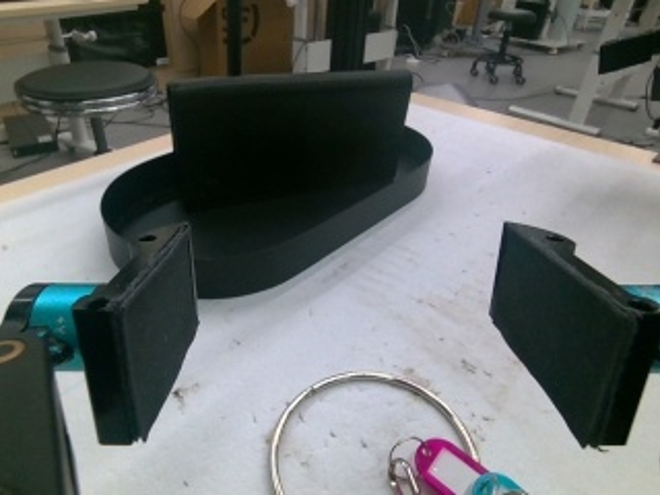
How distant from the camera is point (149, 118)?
2209 millimetres

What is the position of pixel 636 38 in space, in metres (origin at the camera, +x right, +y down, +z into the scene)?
(0.241, -0.165, 0.364)

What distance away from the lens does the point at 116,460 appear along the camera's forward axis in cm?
17.8

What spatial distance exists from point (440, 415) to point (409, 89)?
0.824ft

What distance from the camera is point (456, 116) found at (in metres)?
0.572

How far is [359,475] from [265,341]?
84mm

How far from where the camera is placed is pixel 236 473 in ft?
0.584

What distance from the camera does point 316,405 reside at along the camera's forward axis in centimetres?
20.8

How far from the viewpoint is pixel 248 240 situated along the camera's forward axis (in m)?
0.314

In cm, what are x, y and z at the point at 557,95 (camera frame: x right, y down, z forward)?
(150.4, -100.4, 303.3)

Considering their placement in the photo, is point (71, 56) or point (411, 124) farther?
point (71, 56)

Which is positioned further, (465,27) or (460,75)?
(465,27)

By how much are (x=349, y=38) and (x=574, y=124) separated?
1644 millimetres

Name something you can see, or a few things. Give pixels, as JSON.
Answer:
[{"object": "ring", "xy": [374, 434]}]

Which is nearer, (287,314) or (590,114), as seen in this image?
(287,314)

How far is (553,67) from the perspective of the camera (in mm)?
3765

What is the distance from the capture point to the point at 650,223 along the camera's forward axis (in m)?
0.376

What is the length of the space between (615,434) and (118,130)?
2.287 m
